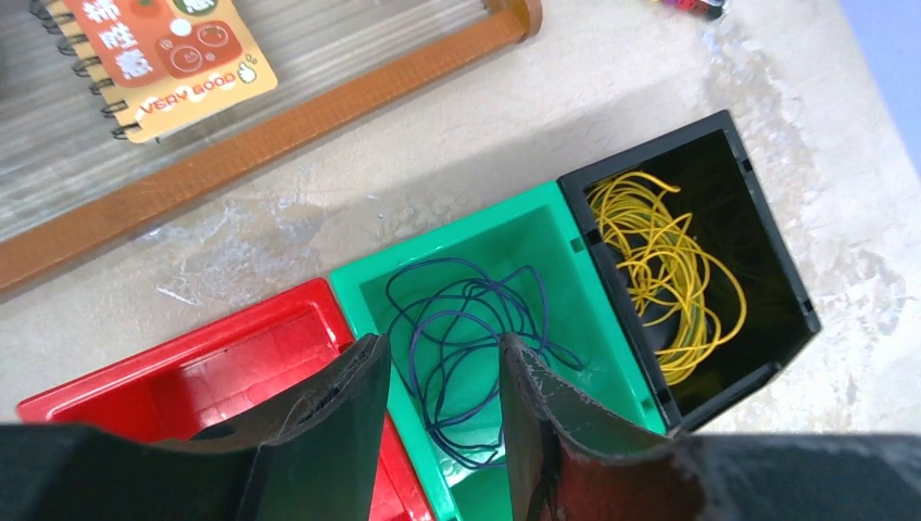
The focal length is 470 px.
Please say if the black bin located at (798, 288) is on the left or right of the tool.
right
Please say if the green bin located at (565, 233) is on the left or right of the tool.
right
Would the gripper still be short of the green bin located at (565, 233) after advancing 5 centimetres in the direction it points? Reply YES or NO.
YES
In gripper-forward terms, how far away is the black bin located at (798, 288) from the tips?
3.6 inches
